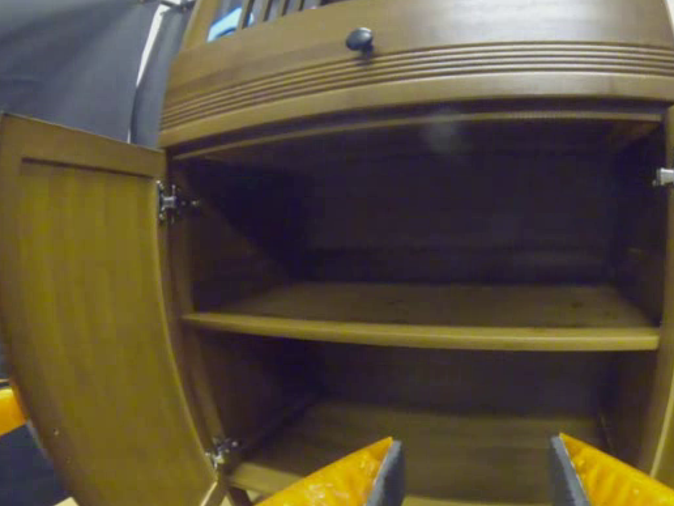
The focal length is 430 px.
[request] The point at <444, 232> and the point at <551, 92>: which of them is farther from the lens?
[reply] Depth comparison of the point at <444, 232> and the point at <551, 92>: the farther is the point at <444, 232>.
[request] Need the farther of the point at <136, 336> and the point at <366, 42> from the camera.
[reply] Of the point at <136, 336> and the point at <366, 42>, the more remote from the camera is the point at <136, 336>.
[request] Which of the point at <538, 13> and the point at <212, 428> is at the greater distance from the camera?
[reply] As for the point at <538, 13> and the point at <212, 428>, the farther away is the point at <212, 428>.
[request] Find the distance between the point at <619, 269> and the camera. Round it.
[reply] The depth of the point at <619, 269> is 19 in.
